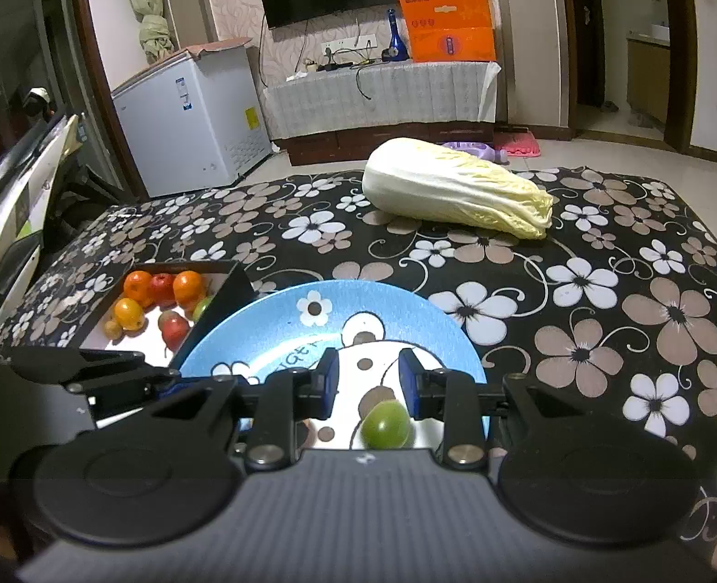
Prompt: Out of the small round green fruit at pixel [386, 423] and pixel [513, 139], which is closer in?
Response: small round green fruit at pixel [386, 423]

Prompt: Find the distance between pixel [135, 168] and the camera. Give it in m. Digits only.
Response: 1.903

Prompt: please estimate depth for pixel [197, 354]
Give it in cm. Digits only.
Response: 23.1

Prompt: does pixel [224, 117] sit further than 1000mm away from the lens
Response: yes

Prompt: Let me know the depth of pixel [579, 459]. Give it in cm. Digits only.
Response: 4.8

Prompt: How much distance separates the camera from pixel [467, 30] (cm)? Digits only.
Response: 114.0

